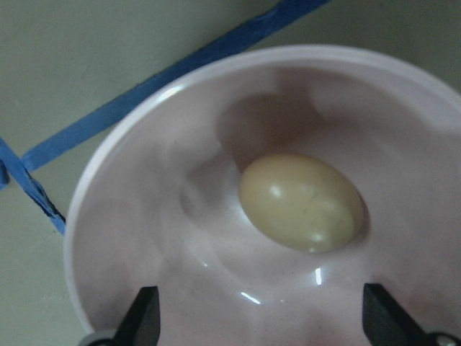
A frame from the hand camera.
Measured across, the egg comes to 5.6 cm.
